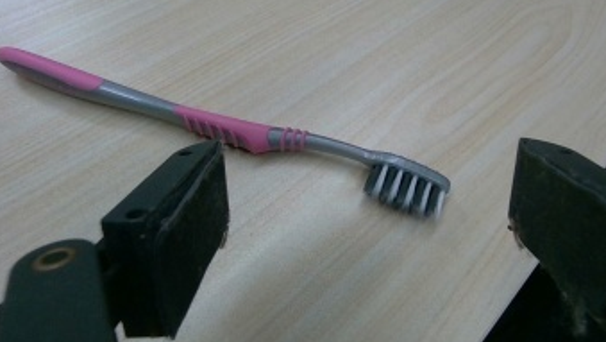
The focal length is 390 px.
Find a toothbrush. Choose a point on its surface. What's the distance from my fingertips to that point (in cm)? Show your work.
Where the fingertips would meet: at (374, 154), depth: about 11.2 cm
Toothbrush: at (406, 185), depth: about 14.4 cm
Forward = object depth - fingertip depth = 14.4 - 11.2 = 3.2 cm
Right of the fingertips: about 1.5 cm
Down from the fingertips: about 1.3 cm
Distance = sqrt(forward^2 + right^2 + down^2) = sqrt(3.2^2 + 1.5^2 + 1.3^2) = 3.8 cm
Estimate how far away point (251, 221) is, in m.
0.135
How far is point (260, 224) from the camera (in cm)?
13.5
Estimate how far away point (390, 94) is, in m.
0.177
